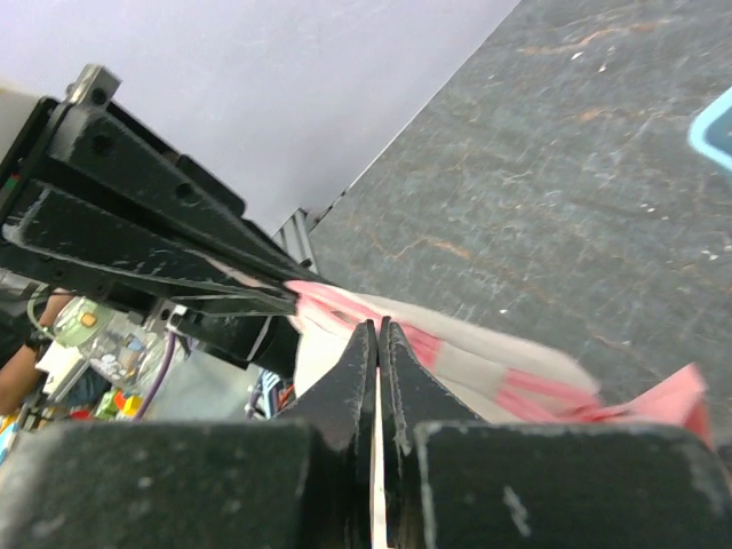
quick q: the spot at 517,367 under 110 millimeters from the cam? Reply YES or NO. NO
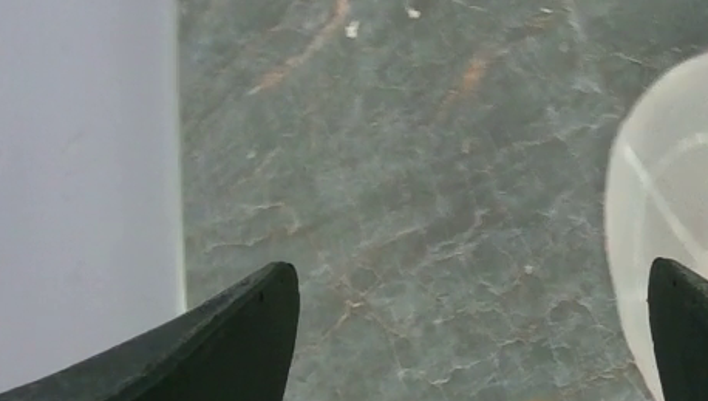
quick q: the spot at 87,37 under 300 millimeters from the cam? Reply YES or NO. NO
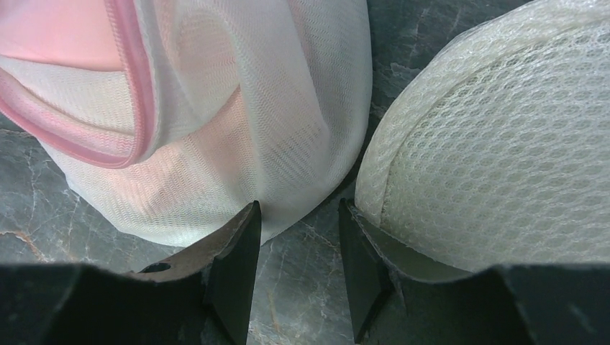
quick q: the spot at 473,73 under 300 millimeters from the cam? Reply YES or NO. YES
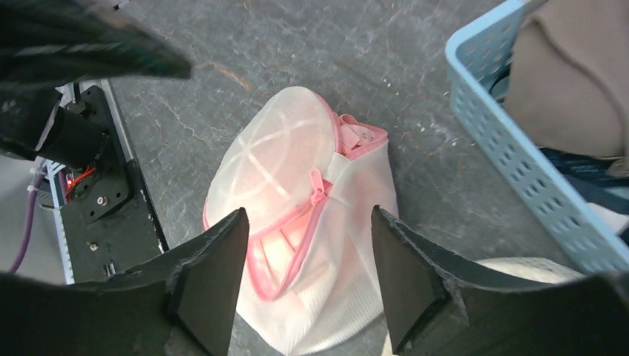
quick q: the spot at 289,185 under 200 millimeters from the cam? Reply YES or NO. NO
